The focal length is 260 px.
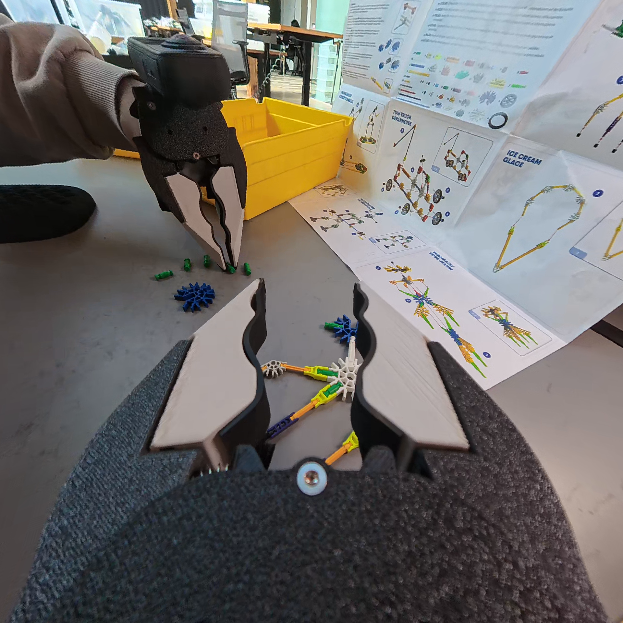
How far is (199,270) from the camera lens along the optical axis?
29.8 cm

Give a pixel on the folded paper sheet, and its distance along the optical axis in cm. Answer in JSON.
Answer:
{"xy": [505, 168], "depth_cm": 29.9}

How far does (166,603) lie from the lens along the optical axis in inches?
1.49

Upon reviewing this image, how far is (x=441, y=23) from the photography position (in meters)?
0.326

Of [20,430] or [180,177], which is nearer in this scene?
[20,430]

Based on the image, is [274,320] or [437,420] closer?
[437,420]

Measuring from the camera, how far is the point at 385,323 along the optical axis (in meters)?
0.102

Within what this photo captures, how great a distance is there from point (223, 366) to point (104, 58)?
278.3 cm

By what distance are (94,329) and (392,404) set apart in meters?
0.265

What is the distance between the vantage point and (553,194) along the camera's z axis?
271 mm

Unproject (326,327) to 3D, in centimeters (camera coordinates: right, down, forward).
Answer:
(1.4, 1.5, 25.1)

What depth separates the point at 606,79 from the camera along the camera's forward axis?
0.232 meters

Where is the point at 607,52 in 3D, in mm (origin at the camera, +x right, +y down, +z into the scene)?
(260, -228, 230)

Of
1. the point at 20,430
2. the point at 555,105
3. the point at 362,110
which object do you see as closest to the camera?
the point at 20,430

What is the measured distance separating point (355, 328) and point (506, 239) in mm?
220

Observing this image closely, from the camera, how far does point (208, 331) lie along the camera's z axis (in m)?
0.097

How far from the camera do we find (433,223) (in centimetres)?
38.3

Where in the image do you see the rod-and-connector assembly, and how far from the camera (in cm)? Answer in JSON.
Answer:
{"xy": [337, 374], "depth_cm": 21.3}

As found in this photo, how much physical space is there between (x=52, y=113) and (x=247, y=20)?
3843 mm
